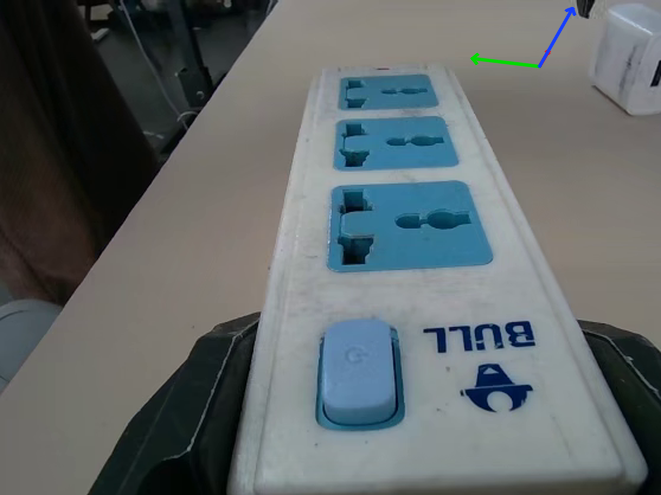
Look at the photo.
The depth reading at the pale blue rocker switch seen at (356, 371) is 6.6 centimeters.
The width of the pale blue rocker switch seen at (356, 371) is 1.1 centimeters.
